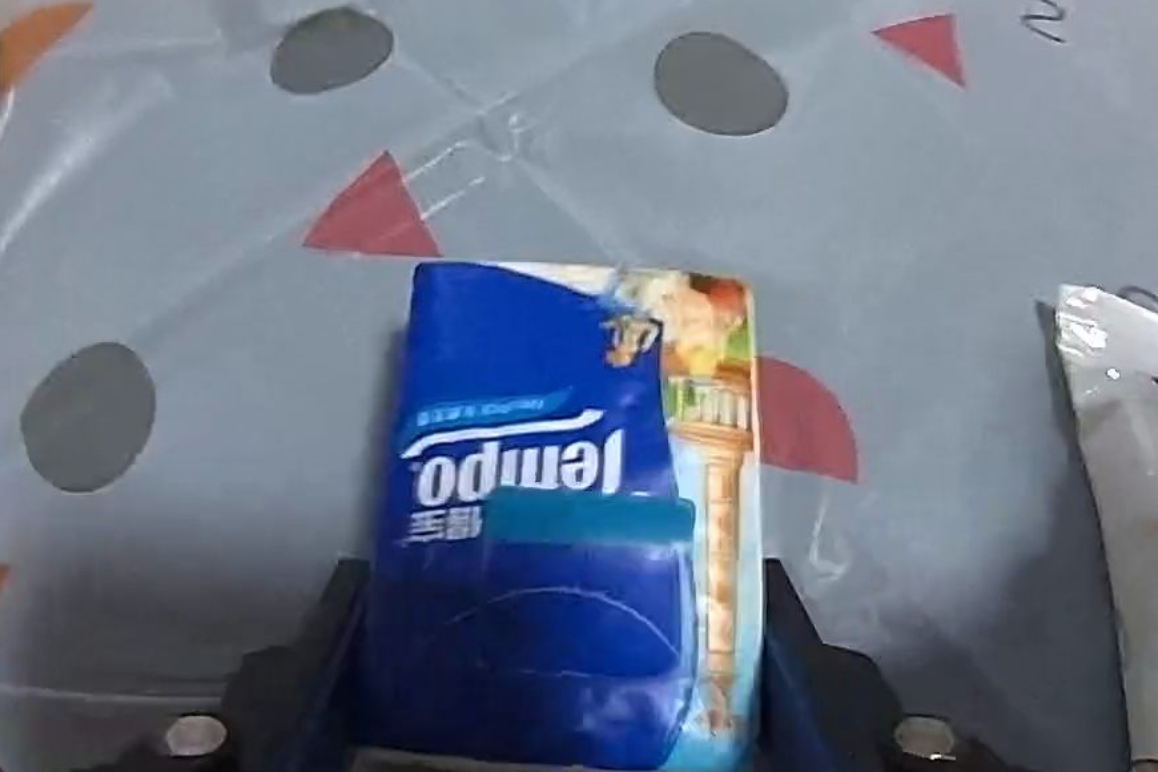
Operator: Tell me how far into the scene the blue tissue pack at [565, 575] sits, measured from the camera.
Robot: approximately 102 mm
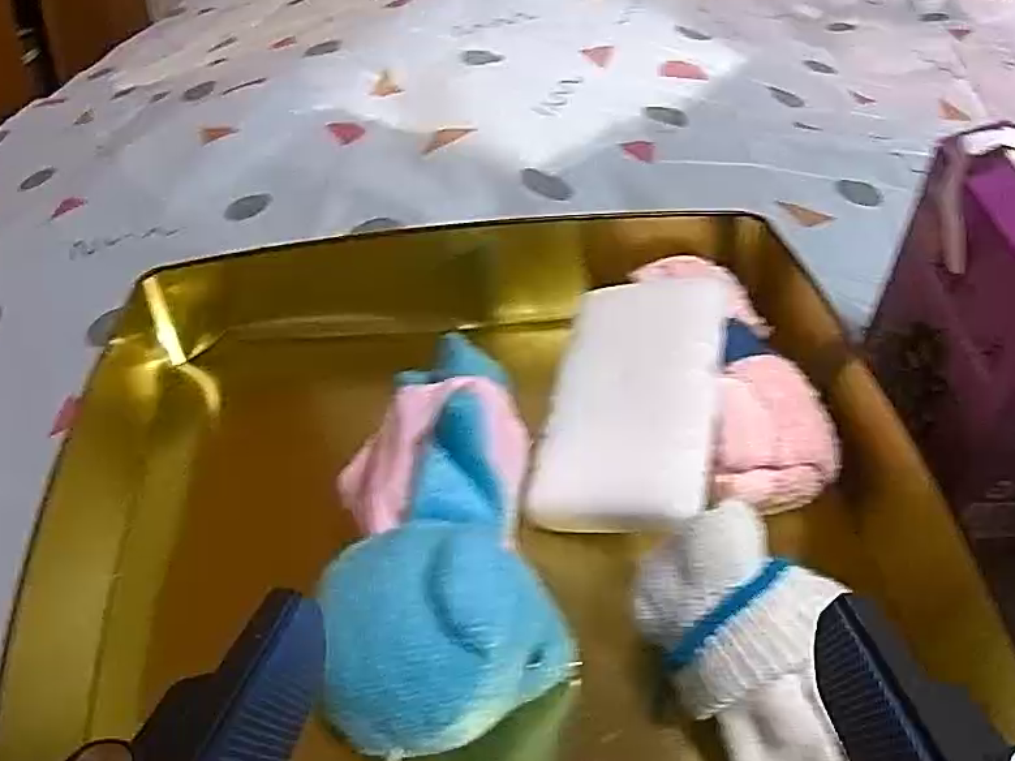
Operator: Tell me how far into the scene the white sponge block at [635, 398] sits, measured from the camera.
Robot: approximately 277 mm
